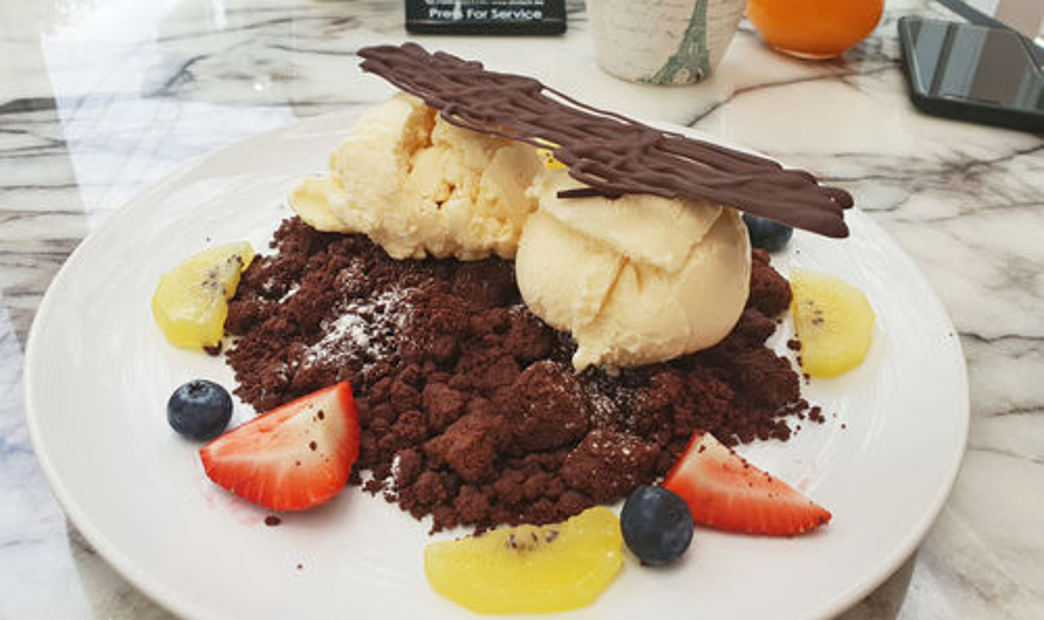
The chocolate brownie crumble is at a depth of 32.7 cm.
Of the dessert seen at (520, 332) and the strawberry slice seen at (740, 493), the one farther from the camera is the dessert.
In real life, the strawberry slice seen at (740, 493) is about 3.6 cm long.
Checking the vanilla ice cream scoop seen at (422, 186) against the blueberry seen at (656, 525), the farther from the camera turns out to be the vanilla ice cream scoop.
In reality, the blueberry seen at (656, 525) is 1.5 cm wide.
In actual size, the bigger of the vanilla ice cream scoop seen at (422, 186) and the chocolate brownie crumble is the chocolate brownie crumble.
